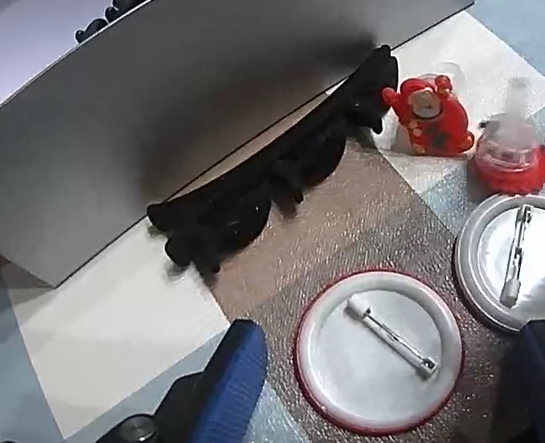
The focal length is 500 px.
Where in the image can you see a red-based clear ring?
(511, 158)

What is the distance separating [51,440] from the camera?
5.06 inches

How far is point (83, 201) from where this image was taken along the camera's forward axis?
13.0 cm

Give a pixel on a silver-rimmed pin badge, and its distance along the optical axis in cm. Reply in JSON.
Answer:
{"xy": [529, 263], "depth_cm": 11.8}

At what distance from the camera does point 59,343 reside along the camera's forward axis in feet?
0.46

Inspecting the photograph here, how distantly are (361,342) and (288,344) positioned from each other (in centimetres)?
1.9

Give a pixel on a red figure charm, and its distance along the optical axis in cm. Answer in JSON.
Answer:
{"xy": [431, 122], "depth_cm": 13.0}

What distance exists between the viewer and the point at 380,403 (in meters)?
0.11

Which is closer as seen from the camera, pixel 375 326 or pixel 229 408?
pixel 229 408

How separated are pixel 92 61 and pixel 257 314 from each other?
7.6 cm

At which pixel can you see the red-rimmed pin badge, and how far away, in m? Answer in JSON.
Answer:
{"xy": [380, 353], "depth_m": 0.118}

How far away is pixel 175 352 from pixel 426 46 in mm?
128

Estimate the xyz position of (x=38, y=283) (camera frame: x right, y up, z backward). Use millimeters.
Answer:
(-79, -20, -151)

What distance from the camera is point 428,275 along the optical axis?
125mm

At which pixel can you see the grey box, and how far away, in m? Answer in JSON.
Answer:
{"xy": [133, 110], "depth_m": 0.118}

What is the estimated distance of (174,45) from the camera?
4.36 inches

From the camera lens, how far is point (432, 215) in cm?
13.2

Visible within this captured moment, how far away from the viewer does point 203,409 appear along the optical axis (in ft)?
0.29

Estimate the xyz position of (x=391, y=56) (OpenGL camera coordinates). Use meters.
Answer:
(0.036, 0.053, -0.148)

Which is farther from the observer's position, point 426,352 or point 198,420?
point 426,352

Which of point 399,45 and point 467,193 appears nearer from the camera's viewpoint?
point 467,193

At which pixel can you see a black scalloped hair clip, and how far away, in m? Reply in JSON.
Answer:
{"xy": [270, 174], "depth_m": 0.137}

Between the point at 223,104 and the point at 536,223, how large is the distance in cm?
9.3
